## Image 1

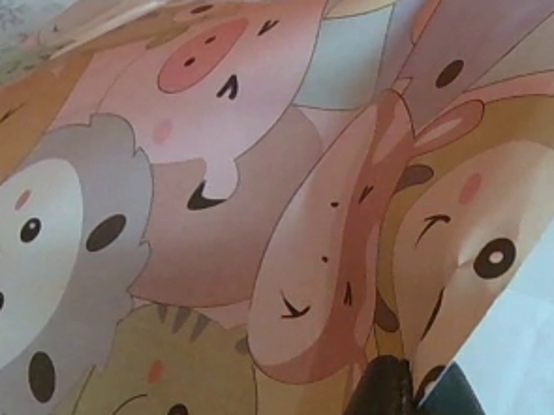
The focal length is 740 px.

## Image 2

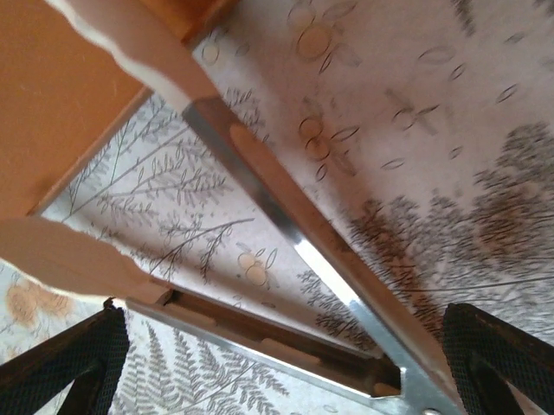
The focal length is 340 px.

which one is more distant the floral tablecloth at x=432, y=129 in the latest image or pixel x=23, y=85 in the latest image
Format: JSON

{"value": "pixel x=23, y=85 in the latest image"}

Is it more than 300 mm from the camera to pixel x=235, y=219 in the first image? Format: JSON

{"value": false}

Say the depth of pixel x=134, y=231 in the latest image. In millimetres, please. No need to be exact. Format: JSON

{"value_mm": 171}

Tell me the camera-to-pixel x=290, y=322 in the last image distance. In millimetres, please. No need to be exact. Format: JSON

{"value_mm": 146}

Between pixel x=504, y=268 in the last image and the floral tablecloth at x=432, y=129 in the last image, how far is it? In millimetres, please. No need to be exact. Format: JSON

{"value_mm": 51}

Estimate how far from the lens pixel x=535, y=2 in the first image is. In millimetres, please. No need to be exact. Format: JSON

{"value_mm": 138}

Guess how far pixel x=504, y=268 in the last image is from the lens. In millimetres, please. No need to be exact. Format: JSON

{"value_mm": 109}

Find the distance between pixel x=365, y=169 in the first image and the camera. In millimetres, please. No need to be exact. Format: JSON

{"value_mm": 159}

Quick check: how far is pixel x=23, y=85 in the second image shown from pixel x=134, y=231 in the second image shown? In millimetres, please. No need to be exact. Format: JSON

{"value_mm": 98}

